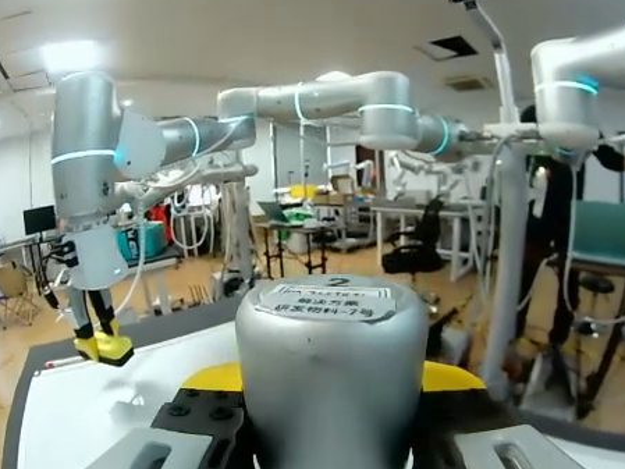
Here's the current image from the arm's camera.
Out of pixel <174, 266> and pixel <364, 3>, which is closer in? Tell me briefly.
It looks like pixel <364, 3> is nearer.
Tell me how far into the scene pixel <230, 160> sits, measured from the camera. Report lengths in cm. Tell me briefly.
Maybe 205 cm.
I'd like the distance from the camera to pixel <159, 146>. Report lengths in cm. Tell me briefly.
Pixel <159, 146> sits about 42 cm away.
Which is closer to where the photo was taken from, pixel <504, 54> or pixel <503, 362>? Tell me briefly.
Should be pixel <504, 54>.
From pixel <503, 362>, how far is pixel <230, 160> in cm? Tell me briefly.
~204 cm
Pixel <425, 84> is less than 900 cm from camera, true? Return a boolean.
true
